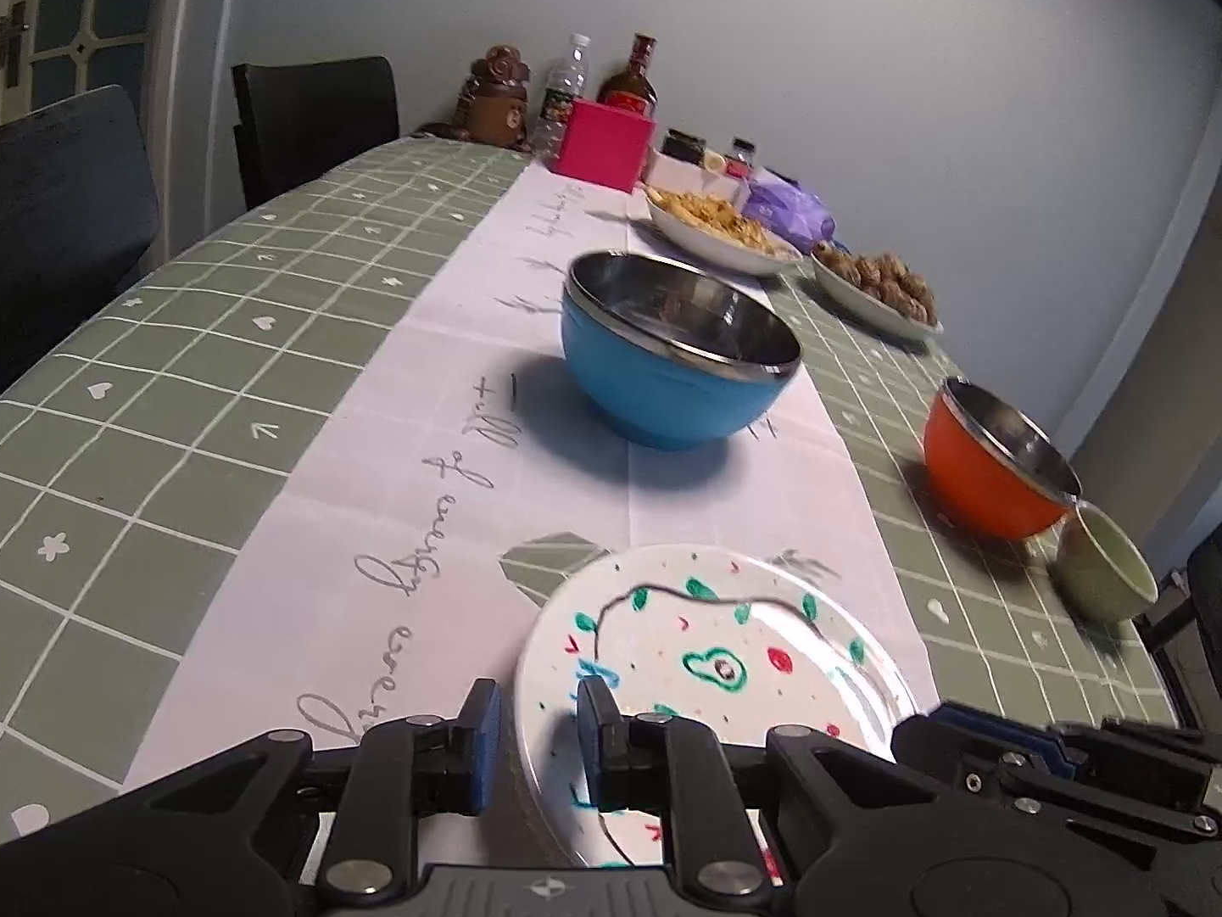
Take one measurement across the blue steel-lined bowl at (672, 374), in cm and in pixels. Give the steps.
Actual span ≈ 11.1 cm
Opposite edges: (562, 309), (772, 404)
Span in the image = √((772 - 562)² + (404 - 309)²) = 230 px
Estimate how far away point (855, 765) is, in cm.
8.4
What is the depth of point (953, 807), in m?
0.06
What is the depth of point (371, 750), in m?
0.09
